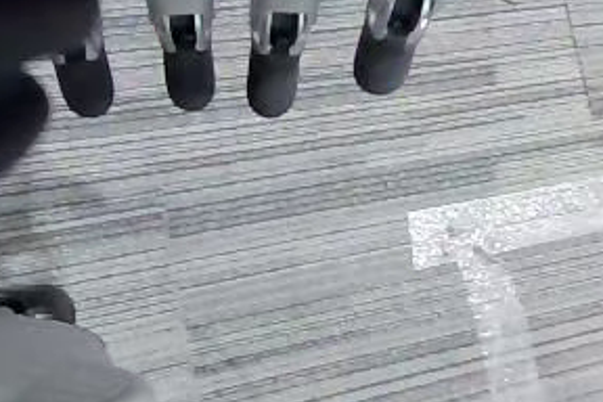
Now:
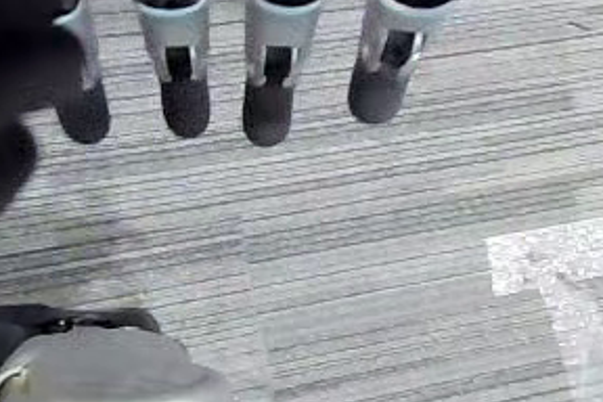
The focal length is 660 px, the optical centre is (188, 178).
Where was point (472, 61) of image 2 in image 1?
hidden
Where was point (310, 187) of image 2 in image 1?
[236, 159]
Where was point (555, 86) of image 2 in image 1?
[480, 61]
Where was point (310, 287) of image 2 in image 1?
[234, 262]
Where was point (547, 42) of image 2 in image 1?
[474, 16]
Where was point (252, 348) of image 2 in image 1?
[171, 325]
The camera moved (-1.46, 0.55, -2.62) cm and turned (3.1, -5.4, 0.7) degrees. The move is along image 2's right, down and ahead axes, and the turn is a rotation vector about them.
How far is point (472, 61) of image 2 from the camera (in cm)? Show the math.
Same point in image 1: hidden, so can't triangulate
Depth by eye ≈ 66.5 cm
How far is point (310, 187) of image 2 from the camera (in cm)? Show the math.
Same point in image 1: (236, 159)
Lens distortion: small
With the camera's turn undone = (236, 159) rotated by (-3.1, 5.4, -0.7) degrees = (299, 194)
Parallax in x = 299 - 310 = -11 px
Pixels from centre = 299 - 188 = 111 px
Depth = (focal length * move right - pixels from centre * move ahead) / parallax = (660 * (-1.46) - 111 * (-2.62)) / (-11) = (-963.6 - (-290.82)) / (-11) = -672.78 / (-11) = 61.2 cm
